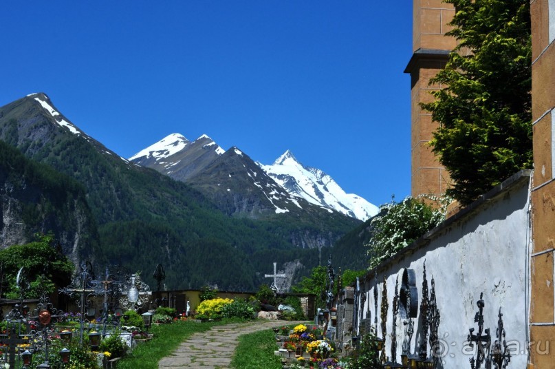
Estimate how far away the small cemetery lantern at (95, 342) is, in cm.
1473.4
